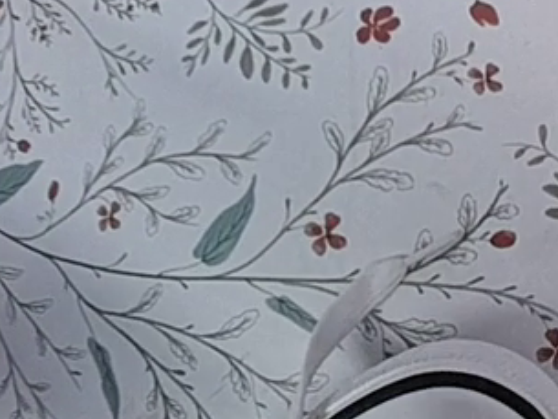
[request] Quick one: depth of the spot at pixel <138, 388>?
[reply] 21.5 centimetres.
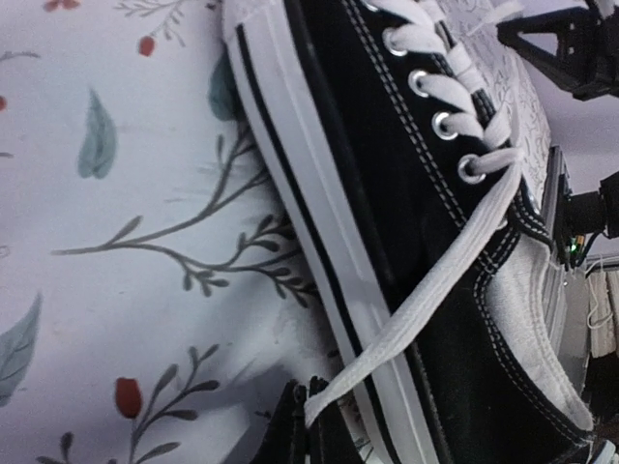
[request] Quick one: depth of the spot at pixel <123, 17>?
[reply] 7.9 centimetres.
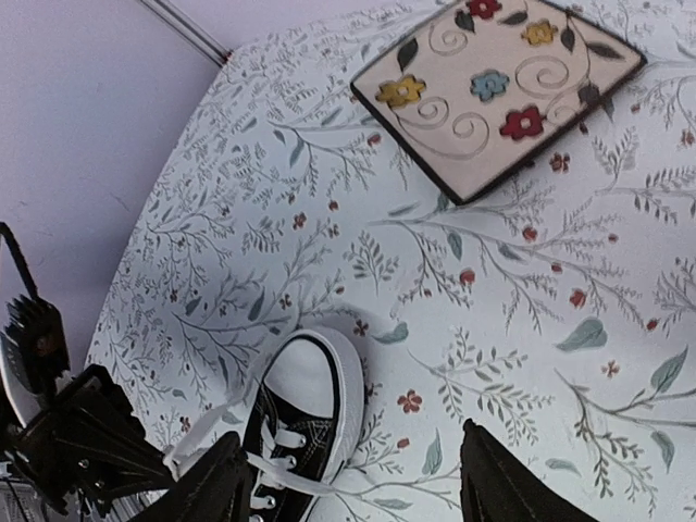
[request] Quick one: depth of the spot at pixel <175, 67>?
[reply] 61.9 centimetres.
